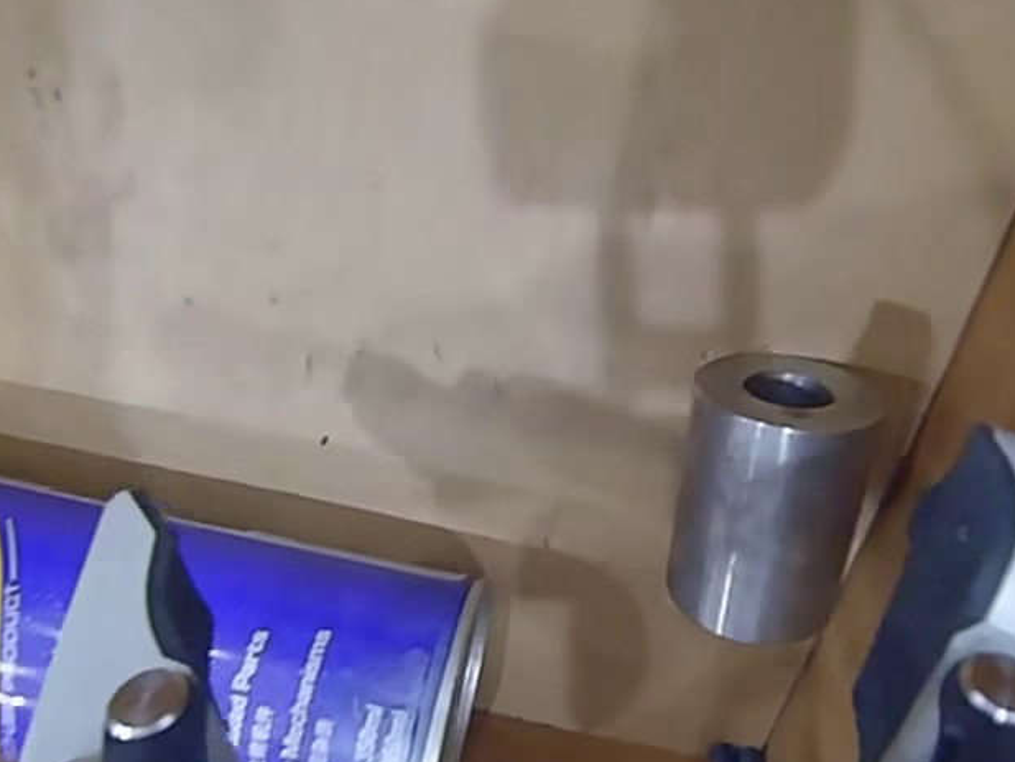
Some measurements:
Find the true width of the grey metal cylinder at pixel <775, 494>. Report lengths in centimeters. 3.6 cm
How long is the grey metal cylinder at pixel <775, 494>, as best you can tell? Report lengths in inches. 2.4 in
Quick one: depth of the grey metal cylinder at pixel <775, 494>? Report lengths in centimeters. 15.1 cm
